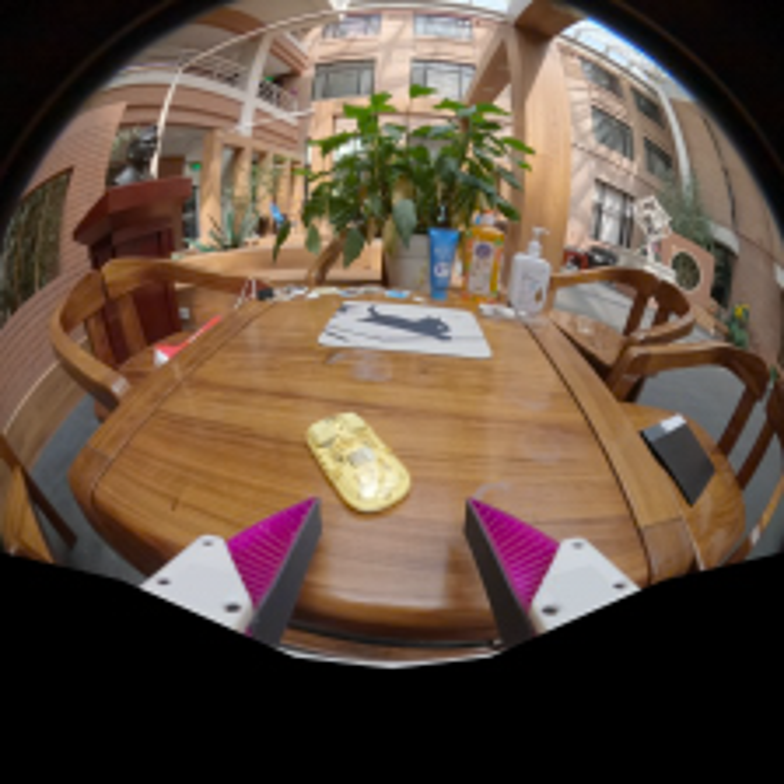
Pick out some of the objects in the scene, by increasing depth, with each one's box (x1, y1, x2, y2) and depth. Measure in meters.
yellow case: [308, 413, 410, 511], 0.234 m
white placemat: [318, 301, 494, 357], 0.505 m
orange bottle: [462, 214, 504, 304], 0.572 m
blue tube: [427, 228, 458, 301], 0.588 m
white pump bottle: [508, 228, 550, 315], 0.590 m
green potted plant: [301, 94, 532, 284], 0.873 m
wooden chair: [304, 231, 388, 287], 1.075 m

